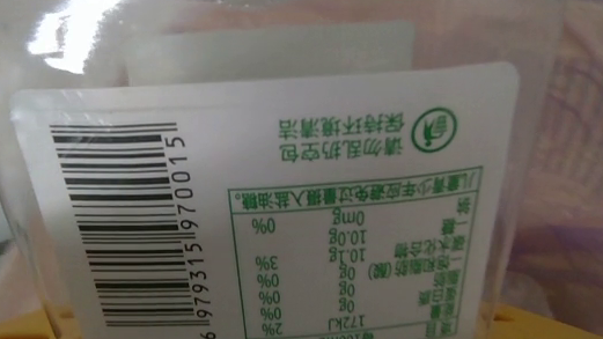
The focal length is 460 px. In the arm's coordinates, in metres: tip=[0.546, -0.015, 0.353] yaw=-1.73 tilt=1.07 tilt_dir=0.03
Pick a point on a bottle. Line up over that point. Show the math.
Bottle: pixel (263, 221)
Spot straight below the gripper: (286, 313)
Offset right in the picture ≈ 0.013 m, after correcting for the viewing angle (in raw pixels, the point is left of the landing spot)
Offset up in the picture ≈ 0.000 m
Picture right, in the arm's axes = (cos(yaw), sin(yaw)) = (cos(-1.73), sin(-1.73)) = (-0.159, -0.987)
Picture up, in the arm's axes = (-sin(yaw), cos(yaw)) = (0.987, -0.159)
Move = offset right × picture right + offset up × picture up = 0.013 × (-0.159, -0.987) + 0.000 × (0.987, -0.159) = (-0.002, -0.013) m
Target = tip + move = (0.546, -0.015) + (-0.002, -0.013) = (0.544, -0.028) m
Length of the move = √((-0.002)² + (-0.013)²) = 0.013 m
Lined up to begin with (within 0.02 m)? 0.013 < 0.02, so yes
